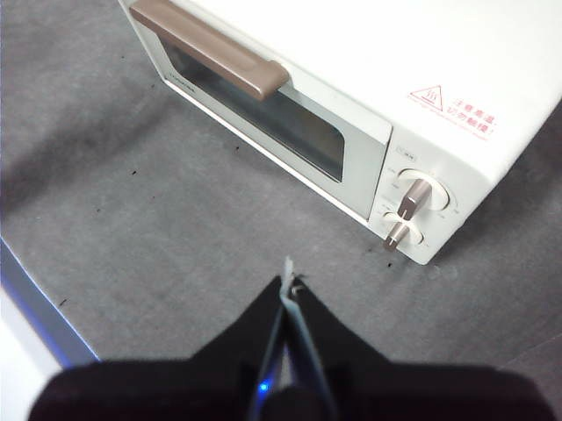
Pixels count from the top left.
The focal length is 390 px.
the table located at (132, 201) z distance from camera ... 17.4 inches.
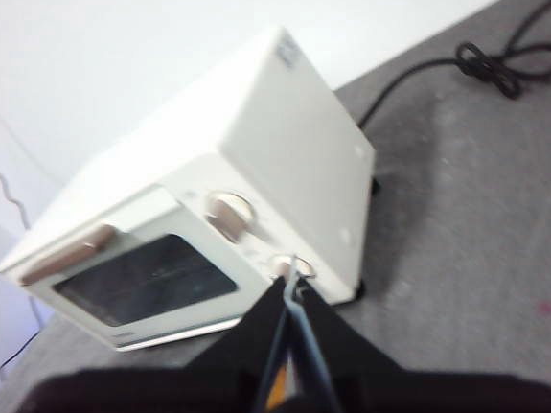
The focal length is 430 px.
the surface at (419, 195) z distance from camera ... 17.4 inches.
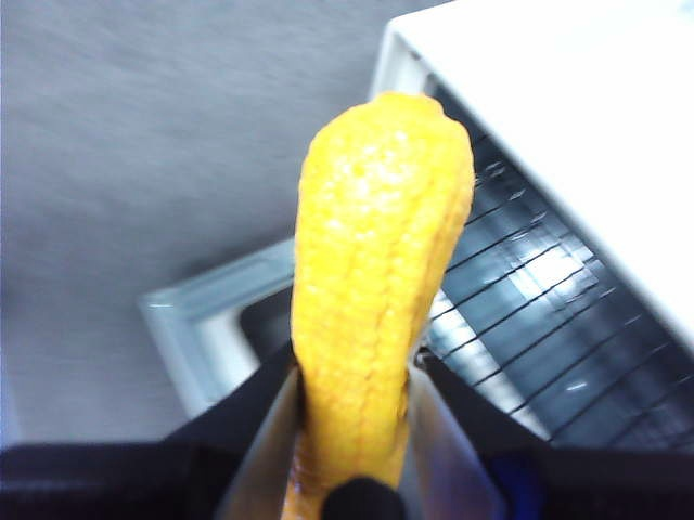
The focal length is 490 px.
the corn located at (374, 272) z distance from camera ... 3.9 inches.
